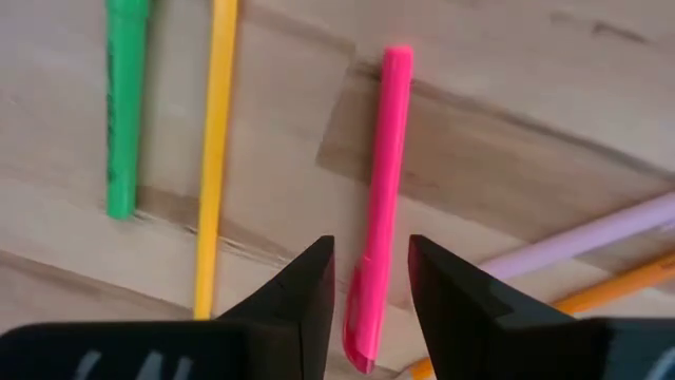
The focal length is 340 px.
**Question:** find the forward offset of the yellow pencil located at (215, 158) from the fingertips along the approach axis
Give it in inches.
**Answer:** 0.9 inches.

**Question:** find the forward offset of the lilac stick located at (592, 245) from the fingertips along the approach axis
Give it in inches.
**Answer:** 0.8 inches.

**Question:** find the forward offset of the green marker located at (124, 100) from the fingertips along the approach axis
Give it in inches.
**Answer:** 0.7 inches.

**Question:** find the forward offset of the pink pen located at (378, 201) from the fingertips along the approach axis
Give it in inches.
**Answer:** 0.9 inches.

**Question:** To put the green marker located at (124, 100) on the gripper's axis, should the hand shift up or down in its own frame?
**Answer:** Up.

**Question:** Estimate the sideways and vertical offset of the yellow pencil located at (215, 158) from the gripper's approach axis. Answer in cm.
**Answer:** Left 5.7 centimeters and up 2.4 centimeters.

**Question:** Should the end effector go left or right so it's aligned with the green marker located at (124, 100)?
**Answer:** Left.

